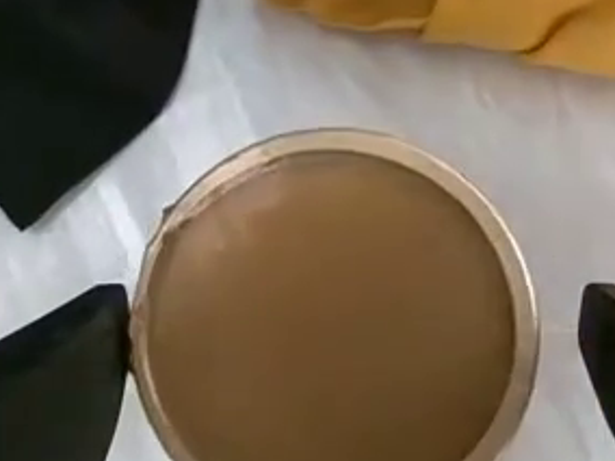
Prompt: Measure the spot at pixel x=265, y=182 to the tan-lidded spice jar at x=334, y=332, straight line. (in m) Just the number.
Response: 0.024

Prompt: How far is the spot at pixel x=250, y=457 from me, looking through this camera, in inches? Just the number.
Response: 4.1

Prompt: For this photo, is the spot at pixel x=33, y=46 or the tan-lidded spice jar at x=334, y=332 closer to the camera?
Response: tan-lidded spice jar at x=334, y=332

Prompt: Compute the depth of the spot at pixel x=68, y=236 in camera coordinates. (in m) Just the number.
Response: 0.215

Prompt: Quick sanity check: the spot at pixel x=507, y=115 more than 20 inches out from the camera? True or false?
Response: False.

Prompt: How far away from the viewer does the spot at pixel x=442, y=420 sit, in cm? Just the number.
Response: 10.3

